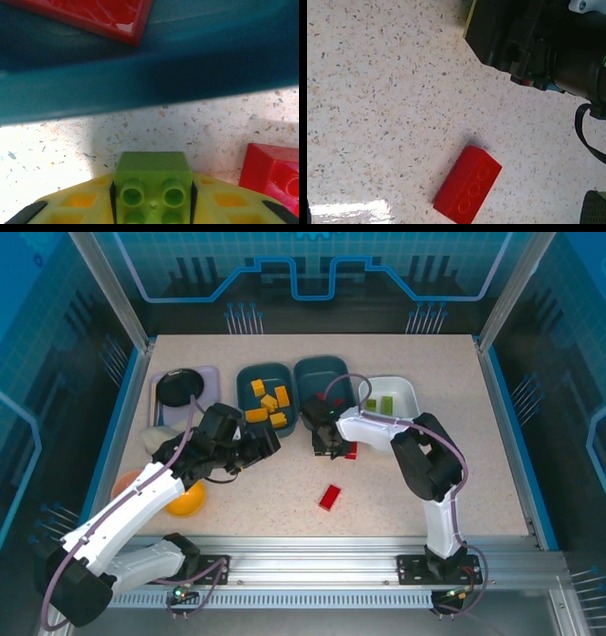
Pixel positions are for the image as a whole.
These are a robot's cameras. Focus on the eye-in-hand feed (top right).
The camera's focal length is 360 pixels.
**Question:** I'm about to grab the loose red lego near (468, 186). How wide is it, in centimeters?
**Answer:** around 3.8 centimeters

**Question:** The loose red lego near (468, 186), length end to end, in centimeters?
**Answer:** around 6.4 centimeters

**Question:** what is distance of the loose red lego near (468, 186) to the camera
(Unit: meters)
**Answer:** around 0.301 meters

